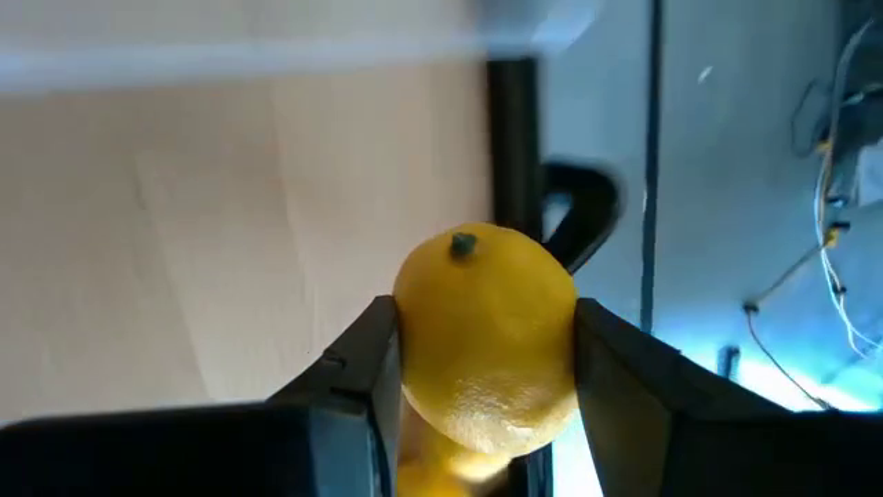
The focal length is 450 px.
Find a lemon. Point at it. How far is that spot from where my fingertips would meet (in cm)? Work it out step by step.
Where the fingertips would meet: pixel (483, 322), depth ≈ 10.9 cm
Lemon: pixel (486, 290), depth ≈ 9.2 cm
Ahead = object depth - fingertip depth = 9.2 - 10.9 = -1.7 cm
Right of the fingertips ≈ -0.1 cm
Down from the fingertips ≈ -0.9 cm
Total distance = sqrt(ahead^2 + right^2 + down^2) = sqrt((-1.7)^2 + (-0.1)^2 + (-0.9)^2) = 1.9 cm
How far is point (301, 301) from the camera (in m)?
0.194
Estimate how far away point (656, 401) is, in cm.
6.7
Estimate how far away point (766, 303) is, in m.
2.217
